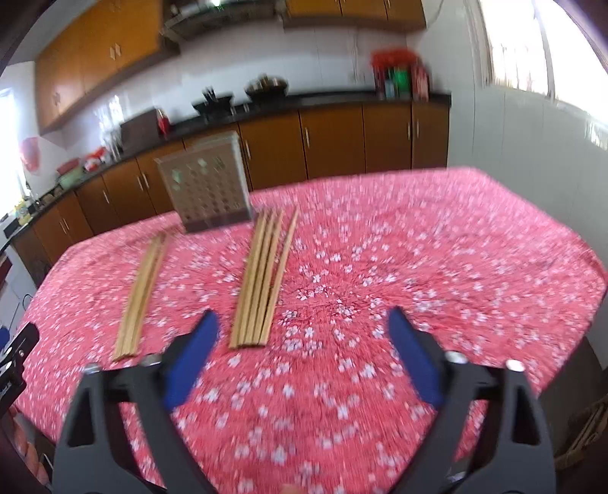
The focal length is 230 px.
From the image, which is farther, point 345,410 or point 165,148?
point 165,148

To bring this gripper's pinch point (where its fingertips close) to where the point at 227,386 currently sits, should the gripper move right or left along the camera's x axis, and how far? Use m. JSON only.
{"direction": "left", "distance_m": 0.066}

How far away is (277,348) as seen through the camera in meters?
0.193

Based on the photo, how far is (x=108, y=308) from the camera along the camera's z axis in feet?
0.801

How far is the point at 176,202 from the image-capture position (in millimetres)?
347

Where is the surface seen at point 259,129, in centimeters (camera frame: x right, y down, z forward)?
(-27.3, -72.6, 129.9)

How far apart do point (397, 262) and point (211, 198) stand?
0.294 metres

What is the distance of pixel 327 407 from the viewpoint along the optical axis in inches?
5.77

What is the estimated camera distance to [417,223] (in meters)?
0.325

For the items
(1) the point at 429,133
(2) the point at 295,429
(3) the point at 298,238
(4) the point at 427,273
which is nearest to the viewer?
(2) the point at 295,429

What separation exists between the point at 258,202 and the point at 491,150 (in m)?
1.567

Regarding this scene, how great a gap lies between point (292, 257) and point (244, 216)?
0.141 metres

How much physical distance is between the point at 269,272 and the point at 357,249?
0.369 feet

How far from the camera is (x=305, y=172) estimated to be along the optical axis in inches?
59.64

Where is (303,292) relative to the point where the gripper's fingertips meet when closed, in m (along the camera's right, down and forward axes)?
(-0.001, 0.011, 0.116)

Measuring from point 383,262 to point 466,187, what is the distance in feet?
1.157

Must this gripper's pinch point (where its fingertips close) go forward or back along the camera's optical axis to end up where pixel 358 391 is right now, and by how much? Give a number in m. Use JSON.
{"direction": "forward", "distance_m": 0.024}

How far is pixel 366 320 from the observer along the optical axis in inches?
8.06

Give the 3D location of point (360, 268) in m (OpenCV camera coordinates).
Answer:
(0.065, 0.024, 0.262)

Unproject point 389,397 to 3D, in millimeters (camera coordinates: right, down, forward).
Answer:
(66, 115, 144)

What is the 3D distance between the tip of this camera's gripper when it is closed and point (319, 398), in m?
0.084

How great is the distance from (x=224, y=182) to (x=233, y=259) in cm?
12.9

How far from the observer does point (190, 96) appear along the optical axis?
59.39 inches

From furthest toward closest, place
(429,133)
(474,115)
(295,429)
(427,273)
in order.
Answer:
(429,133) > (474,115) > (427,273) > (295,429)

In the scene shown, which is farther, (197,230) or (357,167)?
(357,167)

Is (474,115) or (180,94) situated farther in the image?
(180,94)

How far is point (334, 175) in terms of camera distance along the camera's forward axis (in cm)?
156.2
